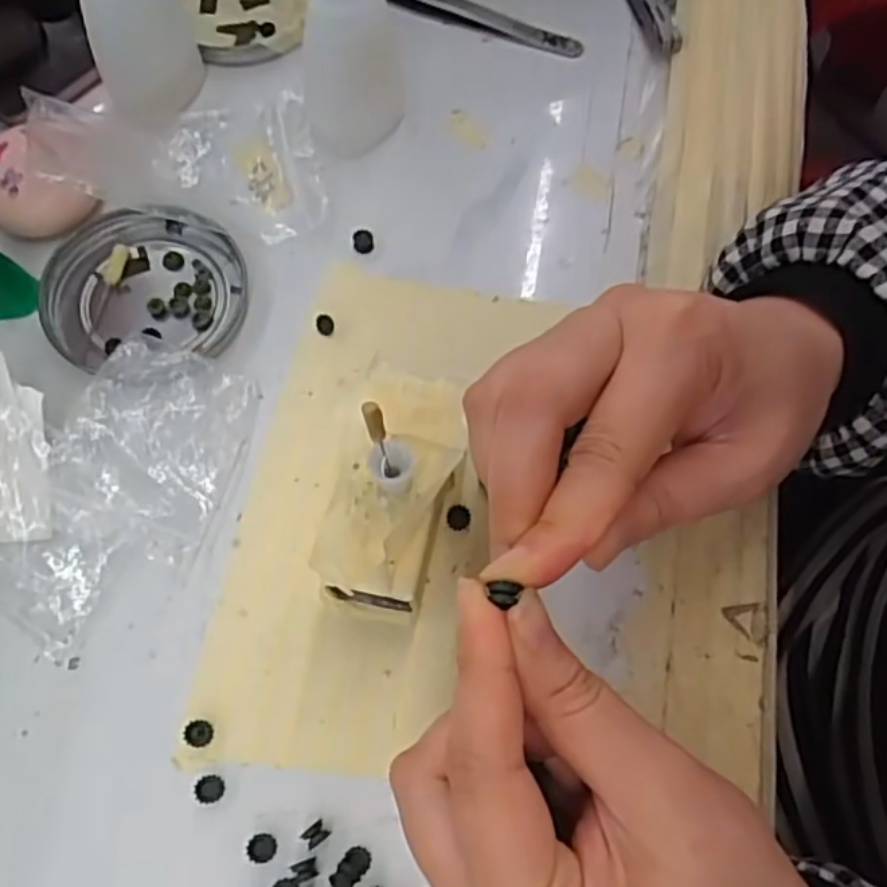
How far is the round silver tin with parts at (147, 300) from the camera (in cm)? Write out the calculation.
Opposite edges: (38, 290), (248, 290)
Real span ≈ 8.4 cm
Span in the image = 248 − 38 = 210 px
Focal length ≈ 760 px
Distance from the camera = focal length × real span ÷ span in the image = 760 × 8.4 ÷ 210 = 30.4 cm
